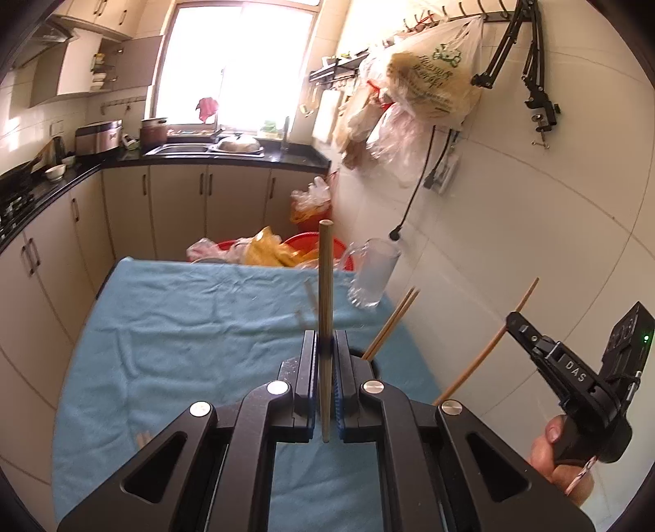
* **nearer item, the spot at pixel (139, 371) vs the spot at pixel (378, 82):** The spot at pixel (139, 371)
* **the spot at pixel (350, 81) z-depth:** 1093 mm
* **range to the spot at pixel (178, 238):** 1402 mm
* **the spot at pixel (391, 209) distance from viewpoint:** 828 mm
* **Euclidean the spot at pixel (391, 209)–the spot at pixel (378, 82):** 437 mm
